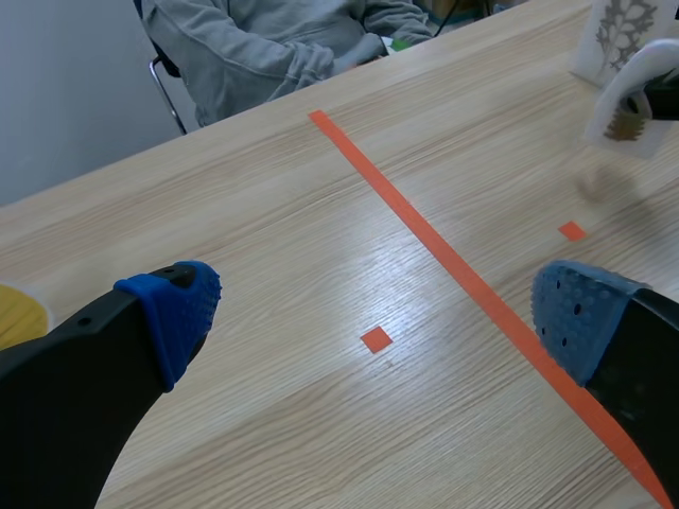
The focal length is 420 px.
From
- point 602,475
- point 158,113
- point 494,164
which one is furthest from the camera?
point 158,113

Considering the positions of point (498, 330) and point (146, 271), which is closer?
point (498, 330)

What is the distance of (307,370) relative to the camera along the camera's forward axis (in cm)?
34.1

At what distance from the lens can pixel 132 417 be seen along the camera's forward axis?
0.08 metres

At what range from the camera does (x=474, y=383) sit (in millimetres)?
320

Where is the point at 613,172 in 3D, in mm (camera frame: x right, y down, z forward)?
(286, -97, 436)

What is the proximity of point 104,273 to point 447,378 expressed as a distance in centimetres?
35.2

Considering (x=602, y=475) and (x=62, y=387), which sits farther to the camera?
(x=602, y=475)

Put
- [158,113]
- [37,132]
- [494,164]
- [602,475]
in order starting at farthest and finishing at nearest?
[158,113] > [37,132] > [494,164] > [602,475]

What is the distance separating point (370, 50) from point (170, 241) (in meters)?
0.56

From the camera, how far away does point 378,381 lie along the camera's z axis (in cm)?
32.9

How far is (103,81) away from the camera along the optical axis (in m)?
0.89

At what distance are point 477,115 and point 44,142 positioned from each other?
2.930 feet

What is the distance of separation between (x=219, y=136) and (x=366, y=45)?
16.11 inches

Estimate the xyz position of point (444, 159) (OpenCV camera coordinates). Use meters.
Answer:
(0.115, -0.119, 0.475)

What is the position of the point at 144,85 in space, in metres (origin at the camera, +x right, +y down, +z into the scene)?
(-0.455, -0.410, 0.948)

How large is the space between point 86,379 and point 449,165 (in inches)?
17.70

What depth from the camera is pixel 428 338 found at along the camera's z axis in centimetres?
34.6

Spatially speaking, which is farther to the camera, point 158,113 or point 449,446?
point 158,113

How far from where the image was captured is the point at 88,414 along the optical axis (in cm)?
7.0

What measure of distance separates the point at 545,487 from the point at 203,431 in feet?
0.81

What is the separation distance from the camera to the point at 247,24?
760mm

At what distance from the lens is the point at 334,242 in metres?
0.42
